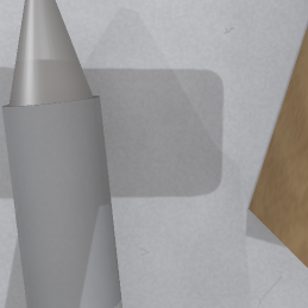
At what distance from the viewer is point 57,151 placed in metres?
0.110

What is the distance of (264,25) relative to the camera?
0.420 ft

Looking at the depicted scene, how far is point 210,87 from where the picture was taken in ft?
0.423

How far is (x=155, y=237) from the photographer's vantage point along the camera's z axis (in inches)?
5.23

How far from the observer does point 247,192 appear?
133 millimetres
